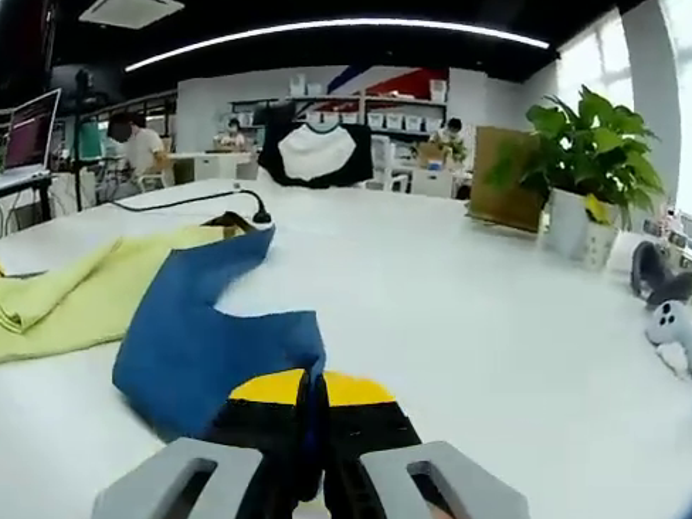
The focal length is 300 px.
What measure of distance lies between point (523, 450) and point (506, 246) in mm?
477

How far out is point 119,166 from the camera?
6.129 ft

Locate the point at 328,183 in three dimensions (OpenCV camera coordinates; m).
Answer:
(-0.062, -0.276, 1.064)

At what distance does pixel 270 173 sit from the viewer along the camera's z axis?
1.143m

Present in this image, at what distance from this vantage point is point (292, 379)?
9.9 cm

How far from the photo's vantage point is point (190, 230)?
1.378ft

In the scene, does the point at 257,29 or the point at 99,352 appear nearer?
the point at 99,352

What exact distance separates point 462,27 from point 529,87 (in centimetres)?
188.4

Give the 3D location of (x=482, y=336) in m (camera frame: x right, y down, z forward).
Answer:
(0.132, 0.075, 0.259)

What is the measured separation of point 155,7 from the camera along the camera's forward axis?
5.803 feet

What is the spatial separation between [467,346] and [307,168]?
100.6cm

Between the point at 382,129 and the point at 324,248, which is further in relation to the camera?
the point at 382,129

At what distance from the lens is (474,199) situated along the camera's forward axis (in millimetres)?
763

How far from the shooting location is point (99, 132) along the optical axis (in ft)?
4.324

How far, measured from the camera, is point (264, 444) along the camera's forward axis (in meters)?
0.063

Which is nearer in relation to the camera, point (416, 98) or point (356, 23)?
point (356, 23)

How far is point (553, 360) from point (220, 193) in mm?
898
